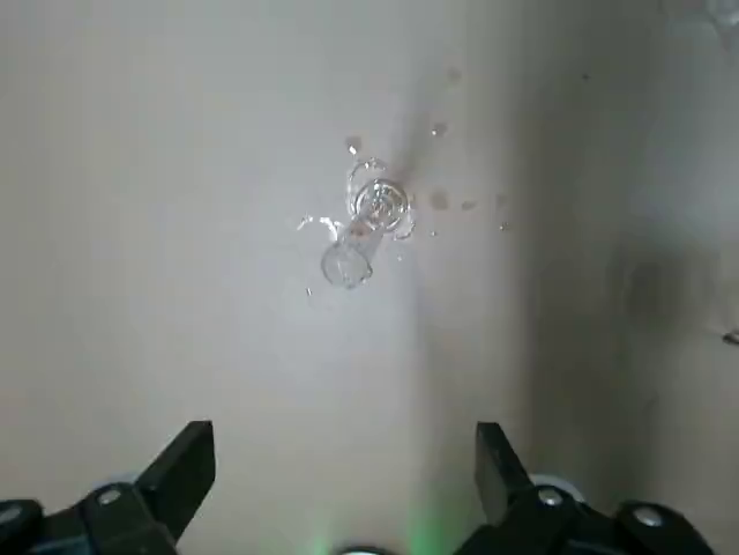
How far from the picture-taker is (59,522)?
97mm

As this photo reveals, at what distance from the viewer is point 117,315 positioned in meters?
0.60

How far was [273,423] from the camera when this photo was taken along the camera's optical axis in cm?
62.7

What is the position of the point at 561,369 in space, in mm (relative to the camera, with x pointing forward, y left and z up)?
(553, -236, -106)

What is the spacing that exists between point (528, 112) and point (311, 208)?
0.26 m

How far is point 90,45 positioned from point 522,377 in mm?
632

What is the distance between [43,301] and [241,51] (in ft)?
1.41

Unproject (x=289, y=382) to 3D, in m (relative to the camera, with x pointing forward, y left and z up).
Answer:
(0.602, 0.110, -0.132)

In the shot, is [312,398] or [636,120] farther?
[312,398]

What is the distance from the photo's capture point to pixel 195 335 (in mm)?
594

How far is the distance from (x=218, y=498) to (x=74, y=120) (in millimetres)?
558

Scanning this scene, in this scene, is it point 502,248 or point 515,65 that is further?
point 502,248

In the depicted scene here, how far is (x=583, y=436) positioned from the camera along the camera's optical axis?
1.903ft

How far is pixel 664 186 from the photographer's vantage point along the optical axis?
0.47m

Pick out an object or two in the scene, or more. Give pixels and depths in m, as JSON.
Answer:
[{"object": "cylinder", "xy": [360, 227], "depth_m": 0.522}]

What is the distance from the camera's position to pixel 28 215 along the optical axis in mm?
564

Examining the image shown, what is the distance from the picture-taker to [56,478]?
2.320 ft

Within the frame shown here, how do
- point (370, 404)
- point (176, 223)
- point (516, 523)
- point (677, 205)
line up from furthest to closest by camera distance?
point (370, 404)
point (176, 223)
point (677, 205)
point (516, 523)
